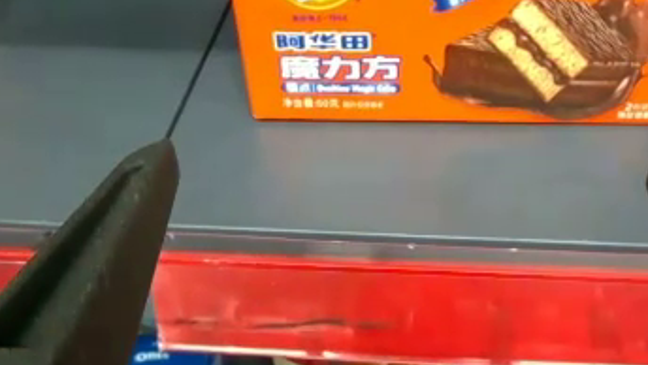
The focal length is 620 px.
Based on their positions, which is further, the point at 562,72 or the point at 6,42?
the point at 6,42

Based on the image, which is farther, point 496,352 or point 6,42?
point 6,42

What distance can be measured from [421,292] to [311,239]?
44 millimetres

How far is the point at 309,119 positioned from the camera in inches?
11.18

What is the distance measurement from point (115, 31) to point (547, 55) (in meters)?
0.230

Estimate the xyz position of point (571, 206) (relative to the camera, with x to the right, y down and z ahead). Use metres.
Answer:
(0.096, 0.009, 0.235)

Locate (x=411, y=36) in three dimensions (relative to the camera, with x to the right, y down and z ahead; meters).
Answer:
(0.036, -0.060, 0.253)

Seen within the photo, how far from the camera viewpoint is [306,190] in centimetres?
25.2

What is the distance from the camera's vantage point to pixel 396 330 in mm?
235

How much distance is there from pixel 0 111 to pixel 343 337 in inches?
7.66

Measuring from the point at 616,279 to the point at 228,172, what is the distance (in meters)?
0.156

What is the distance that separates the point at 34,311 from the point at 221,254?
149mm

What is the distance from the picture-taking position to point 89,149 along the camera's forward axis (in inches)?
11.06

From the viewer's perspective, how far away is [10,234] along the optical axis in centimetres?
24.7

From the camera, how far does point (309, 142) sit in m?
0.274

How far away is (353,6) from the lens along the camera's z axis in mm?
248

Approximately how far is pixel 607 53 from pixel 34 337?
0.236 metres

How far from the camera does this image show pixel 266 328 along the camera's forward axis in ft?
0.792

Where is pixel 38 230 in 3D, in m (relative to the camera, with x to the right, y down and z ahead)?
(-0.108, 0.018, 0.247)

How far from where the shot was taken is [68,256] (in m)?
0.094
